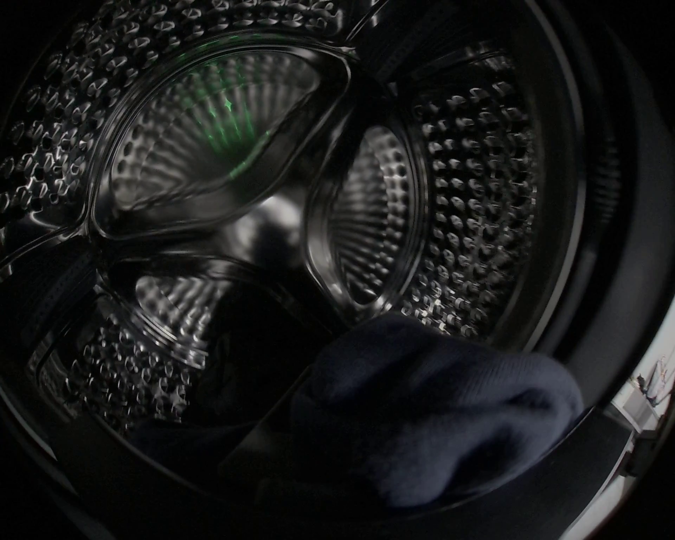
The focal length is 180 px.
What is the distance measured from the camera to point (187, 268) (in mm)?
176

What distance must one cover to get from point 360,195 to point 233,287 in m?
0.21

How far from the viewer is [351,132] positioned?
0.648 feet

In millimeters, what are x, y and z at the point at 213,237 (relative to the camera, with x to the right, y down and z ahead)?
(-135, -35, 176)

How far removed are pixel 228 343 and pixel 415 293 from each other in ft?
0.97

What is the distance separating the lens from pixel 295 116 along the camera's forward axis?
15.8 centimetres

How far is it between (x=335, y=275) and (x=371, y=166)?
0.538 feet

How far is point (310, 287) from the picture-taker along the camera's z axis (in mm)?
238

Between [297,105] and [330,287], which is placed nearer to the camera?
[297,105]

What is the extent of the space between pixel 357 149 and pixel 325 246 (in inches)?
5.44

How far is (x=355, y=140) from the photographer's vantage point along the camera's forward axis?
0.21 meters

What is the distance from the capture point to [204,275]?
7.43 inches

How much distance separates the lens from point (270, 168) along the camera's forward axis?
6.62 inches

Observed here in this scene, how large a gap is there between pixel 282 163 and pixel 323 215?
7.6 centimetres

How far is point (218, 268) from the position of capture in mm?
192

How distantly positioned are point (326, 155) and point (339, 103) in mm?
72

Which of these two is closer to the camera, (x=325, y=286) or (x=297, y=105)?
(x=297, y=105)

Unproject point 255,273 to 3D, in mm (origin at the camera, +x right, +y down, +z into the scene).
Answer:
(-99, 6, 212)

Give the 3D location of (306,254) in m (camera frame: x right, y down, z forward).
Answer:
(-0.037, -0.018, 0.221)

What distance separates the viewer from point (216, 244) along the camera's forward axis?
0.592 ft
